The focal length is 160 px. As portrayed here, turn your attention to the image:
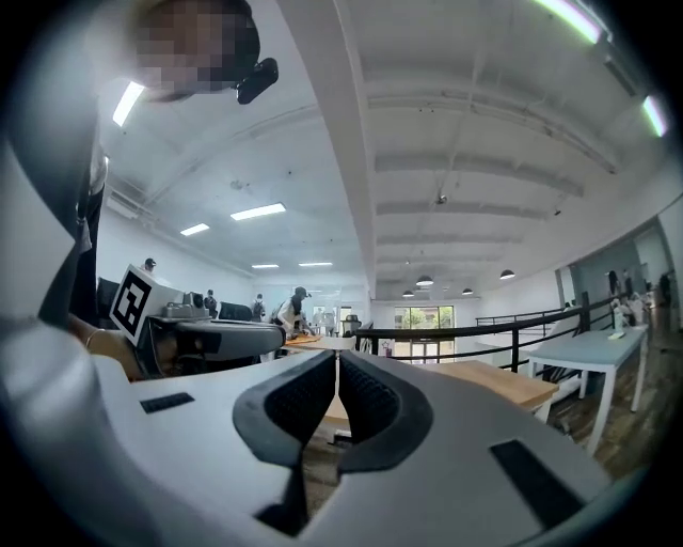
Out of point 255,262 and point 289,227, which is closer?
point 289,227

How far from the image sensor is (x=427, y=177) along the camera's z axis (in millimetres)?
2891

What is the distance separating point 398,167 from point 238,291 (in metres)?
7.398

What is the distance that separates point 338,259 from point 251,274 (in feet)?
13.307

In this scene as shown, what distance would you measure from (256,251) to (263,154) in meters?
5.115

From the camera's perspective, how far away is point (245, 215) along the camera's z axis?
281.8 centimetres

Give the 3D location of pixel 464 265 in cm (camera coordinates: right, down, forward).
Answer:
(581.0, -23.5, 649.4)

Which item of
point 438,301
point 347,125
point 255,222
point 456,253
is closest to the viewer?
point 347,125

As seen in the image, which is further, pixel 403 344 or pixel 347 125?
pixel 403 344

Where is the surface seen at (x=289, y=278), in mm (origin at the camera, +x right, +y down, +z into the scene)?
(-2290, 348, 6947)

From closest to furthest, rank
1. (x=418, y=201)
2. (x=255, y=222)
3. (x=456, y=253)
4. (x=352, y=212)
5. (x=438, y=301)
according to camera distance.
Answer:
(x=352, y=212)
(x=418, y=201)
(x=255, y=222)
(x=456, y=253)
(x=438, y=301)

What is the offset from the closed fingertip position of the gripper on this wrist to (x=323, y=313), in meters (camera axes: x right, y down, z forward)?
(-0.699, 1.695, 6.268)

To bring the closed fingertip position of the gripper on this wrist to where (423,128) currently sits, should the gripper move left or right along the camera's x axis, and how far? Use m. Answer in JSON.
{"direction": "right", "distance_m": 1.284}

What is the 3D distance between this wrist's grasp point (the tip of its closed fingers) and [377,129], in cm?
300.0

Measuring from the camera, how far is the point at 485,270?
6347mm

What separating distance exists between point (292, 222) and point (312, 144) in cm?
273.1

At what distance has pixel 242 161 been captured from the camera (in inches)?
98.23

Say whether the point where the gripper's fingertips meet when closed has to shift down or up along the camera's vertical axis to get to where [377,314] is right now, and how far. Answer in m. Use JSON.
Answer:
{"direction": "down", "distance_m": 2.166}

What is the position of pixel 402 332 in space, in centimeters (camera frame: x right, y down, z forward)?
(55.3, 56.1, 134.2)

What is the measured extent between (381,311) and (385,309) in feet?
0.796

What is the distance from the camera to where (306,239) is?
584.8cm

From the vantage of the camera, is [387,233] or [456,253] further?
[456,253]

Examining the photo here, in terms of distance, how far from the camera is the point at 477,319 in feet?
20.514

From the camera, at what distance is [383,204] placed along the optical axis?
3929mm

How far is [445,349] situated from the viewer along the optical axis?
25.632 feet

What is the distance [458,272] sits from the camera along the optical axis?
6808 millimetres

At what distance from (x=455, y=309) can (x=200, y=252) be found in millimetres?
11310
